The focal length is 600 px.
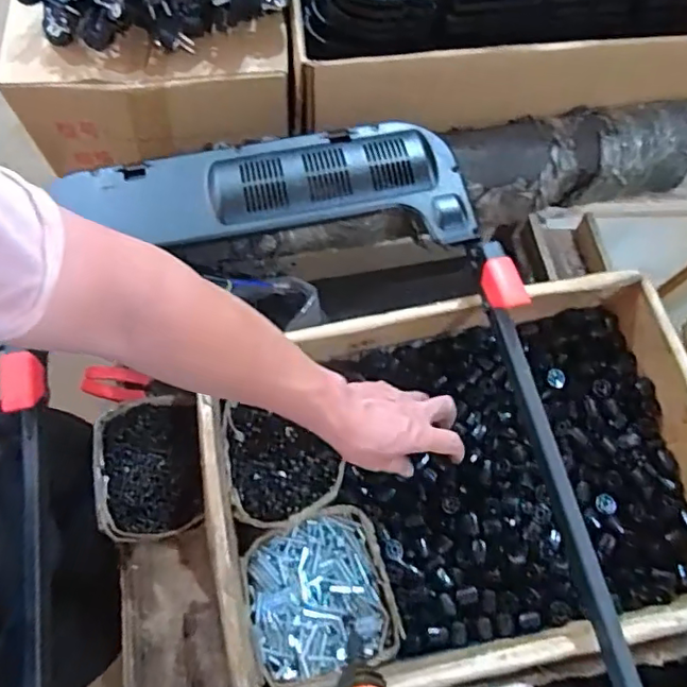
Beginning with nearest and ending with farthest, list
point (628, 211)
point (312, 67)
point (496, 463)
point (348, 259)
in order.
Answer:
point (312, 67) < point (496, 463) < point (628, 211) < point (348, 259)

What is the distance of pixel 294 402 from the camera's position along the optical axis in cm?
55.7

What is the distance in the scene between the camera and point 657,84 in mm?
752

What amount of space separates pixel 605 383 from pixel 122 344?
0.555m

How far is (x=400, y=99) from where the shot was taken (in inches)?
28.53

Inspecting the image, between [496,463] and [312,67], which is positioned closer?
[312,67]

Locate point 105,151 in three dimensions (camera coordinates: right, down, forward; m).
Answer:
(-0.320, -0.259, 0.781)

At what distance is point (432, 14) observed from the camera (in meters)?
0.681

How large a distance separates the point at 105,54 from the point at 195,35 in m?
0.113

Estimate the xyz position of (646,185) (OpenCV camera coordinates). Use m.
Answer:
(0.413, -0.218, 0.819)

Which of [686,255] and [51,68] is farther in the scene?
[686,255]

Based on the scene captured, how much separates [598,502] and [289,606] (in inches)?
14.30

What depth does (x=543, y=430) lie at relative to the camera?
60.4cm

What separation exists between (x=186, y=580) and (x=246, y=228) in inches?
17.84

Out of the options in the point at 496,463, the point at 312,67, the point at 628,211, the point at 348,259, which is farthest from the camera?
the point at 348,259

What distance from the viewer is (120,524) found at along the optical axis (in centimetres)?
72.3

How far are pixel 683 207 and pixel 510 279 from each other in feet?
1.890

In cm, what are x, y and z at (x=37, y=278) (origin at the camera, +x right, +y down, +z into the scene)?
(-17.7, -3.8, 34.2)

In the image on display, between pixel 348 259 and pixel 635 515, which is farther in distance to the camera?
pixel 348 259

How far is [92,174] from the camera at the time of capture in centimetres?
64.6

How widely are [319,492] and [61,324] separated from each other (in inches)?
15.61

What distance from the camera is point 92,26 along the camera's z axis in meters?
0.660

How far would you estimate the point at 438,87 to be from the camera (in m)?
0.700
